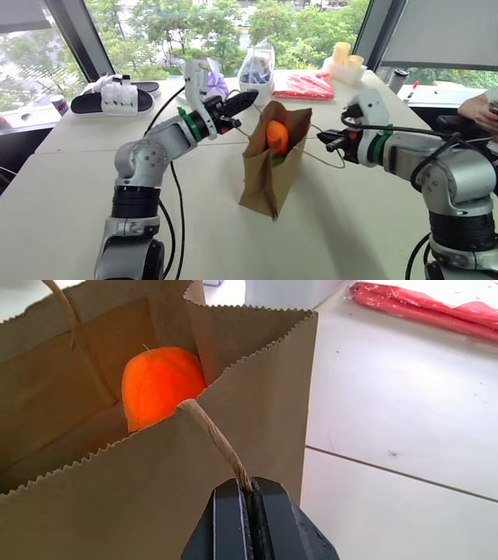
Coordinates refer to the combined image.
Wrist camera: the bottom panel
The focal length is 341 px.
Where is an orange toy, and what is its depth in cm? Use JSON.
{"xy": [162, 382], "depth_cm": 18.9}
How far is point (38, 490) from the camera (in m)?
0.087
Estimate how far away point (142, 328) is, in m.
0.227
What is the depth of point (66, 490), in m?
0.091
